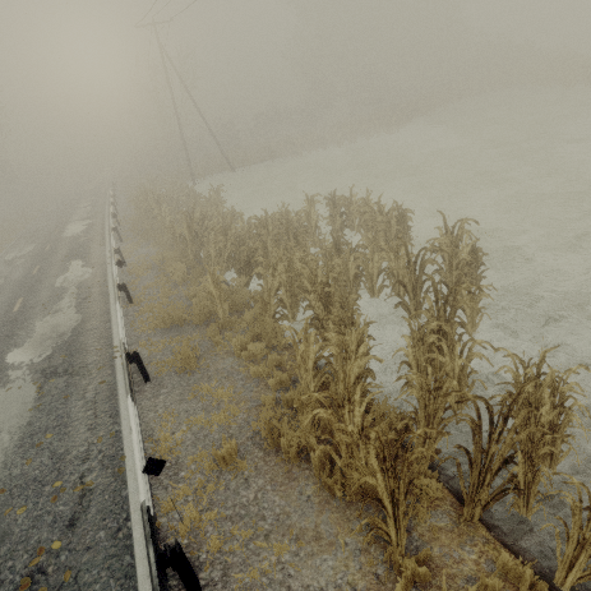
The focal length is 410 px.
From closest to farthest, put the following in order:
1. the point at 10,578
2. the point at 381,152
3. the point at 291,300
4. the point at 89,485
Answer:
the point at 10,578
the point at 89,485
the point at 291,300
the point at 381,152

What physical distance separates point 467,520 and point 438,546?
1.98ft

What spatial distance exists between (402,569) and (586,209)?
13315 millimetres

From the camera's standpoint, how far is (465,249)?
31.7ft

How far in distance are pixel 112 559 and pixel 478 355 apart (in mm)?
5858

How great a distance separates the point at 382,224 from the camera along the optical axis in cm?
1248

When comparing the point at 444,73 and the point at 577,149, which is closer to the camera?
the point at 577,149

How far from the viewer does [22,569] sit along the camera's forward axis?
5.08 m

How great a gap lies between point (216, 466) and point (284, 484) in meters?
1.15

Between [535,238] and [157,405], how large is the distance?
11.4 meters

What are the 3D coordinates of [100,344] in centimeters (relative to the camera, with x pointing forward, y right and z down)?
(1076, -542, 134)

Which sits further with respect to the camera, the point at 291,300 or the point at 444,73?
the point at 444,73

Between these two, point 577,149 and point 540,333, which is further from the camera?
point 577,149

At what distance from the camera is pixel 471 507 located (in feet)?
16.9

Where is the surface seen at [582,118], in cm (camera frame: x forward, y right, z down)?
(2446, 1558, -971)

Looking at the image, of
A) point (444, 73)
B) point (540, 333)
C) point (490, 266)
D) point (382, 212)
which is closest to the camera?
point (540, 333)

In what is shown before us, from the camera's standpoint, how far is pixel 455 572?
181 inches

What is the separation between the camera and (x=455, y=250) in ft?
32.4

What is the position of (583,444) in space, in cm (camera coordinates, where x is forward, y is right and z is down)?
(611, 399, 210)
